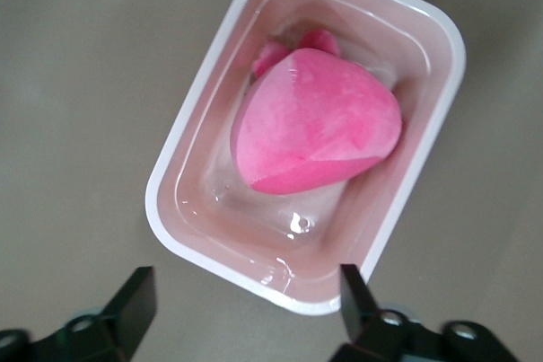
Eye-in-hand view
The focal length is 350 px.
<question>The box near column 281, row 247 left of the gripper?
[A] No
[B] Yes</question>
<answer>A</answer>
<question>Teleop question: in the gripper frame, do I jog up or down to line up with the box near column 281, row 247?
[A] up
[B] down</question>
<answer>B</answer>
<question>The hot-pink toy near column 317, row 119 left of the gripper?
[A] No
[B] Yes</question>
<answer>A</answer>
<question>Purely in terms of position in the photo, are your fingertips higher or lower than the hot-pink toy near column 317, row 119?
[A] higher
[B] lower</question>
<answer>B</answer>
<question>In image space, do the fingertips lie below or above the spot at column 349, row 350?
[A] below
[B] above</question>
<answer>B</answer>
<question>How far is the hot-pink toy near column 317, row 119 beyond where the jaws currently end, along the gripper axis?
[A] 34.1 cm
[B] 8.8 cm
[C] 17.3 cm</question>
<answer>C</answer>
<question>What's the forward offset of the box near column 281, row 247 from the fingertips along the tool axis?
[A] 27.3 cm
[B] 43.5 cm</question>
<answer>A</answer>
